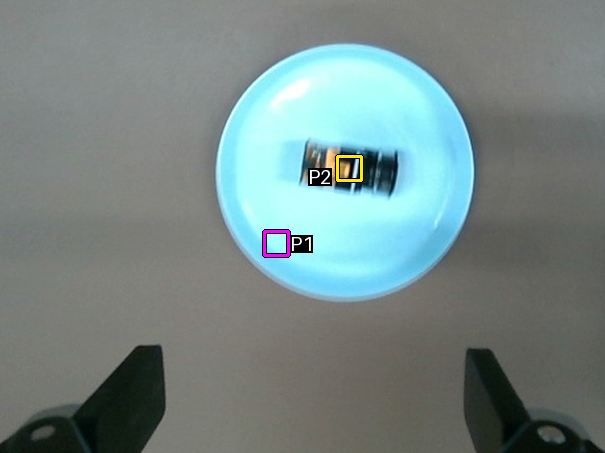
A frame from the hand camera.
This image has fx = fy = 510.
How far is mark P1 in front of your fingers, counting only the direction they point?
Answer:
Projected onto the approach axis, the distance from the fingertips to mark P1 comes to 22.8 cm.
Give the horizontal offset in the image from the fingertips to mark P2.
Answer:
The lateral move that lines the hand up with mark P2 is 1.2 cm to the right.
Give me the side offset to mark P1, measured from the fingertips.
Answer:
In the left-right direction, mark P1 is displaced from the claw by 4.3 cm to the left.
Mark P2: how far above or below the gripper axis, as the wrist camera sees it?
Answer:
In the end effector frame, the vertical misalignment between the approach axis and mark P2 is 5.5 cm up.
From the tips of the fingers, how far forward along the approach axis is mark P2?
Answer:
Ignoring sideways offset, mark P2 is ahead of the fingertips along the gripper's pointing direction by 19.3 cm.
